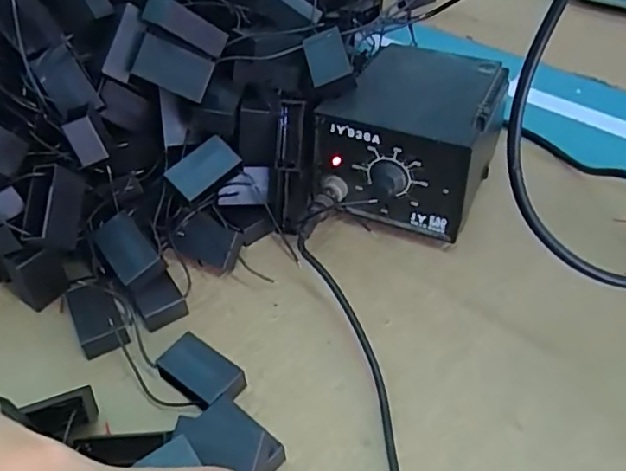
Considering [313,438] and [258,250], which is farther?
[258,250]

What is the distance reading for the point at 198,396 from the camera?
0.335 m

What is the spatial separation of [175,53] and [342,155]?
5.22 inches

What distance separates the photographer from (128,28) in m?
0.384

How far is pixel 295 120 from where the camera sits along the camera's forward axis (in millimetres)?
412

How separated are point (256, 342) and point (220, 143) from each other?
140mm

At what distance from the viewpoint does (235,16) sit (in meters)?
0.432

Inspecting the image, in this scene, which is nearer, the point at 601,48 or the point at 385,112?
the point at 385,112

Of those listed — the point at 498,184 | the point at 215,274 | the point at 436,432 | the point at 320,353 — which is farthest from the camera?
the point at 498,184

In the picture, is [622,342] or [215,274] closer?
[622,342]

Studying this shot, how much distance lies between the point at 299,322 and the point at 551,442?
166 mm

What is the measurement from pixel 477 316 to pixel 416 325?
0.042 metres

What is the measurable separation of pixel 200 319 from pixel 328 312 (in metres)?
0.086

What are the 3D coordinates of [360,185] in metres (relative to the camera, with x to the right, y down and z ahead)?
(0.035, -0.036, 0.427)

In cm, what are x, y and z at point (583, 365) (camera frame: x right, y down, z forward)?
(16.2, 7.8, 35.0)

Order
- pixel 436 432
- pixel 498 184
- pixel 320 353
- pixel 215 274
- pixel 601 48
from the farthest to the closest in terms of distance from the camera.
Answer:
pixel 601 48 → pixel 498 184 → pixel 215 274 → pixel 320 353 → pixel 436 432

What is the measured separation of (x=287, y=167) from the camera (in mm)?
418

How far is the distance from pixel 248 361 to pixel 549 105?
1.221 ft

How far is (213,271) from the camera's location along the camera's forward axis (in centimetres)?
42.1

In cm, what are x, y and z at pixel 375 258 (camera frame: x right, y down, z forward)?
(4.7, 1.7, 43.3)

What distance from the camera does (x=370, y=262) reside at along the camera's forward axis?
430 mm

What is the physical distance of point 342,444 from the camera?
328mm

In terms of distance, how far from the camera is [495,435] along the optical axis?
0.329 metres
